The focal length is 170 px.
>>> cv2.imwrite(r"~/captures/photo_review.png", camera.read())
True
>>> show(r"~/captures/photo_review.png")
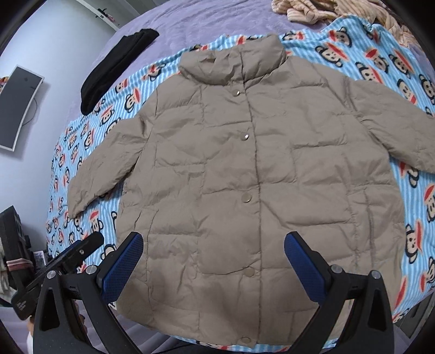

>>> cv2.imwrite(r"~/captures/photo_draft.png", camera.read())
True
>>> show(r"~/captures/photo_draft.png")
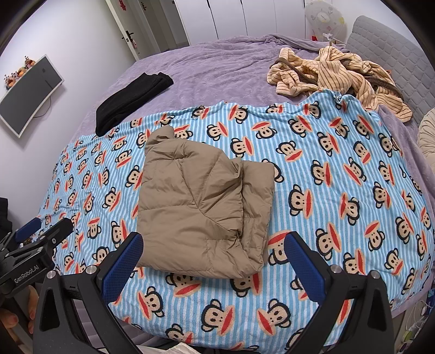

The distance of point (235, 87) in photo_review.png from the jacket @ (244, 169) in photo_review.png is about 17.7 centimeters.
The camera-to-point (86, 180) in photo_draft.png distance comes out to 55.4 centimeters.
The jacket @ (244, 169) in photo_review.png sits 24.3 centimeters from the camera.
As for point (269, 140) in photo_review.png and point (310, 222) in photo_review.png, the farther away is point (269, 140) in photo_review.png.
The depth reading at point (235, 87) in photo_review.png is 29.0 centimeters.
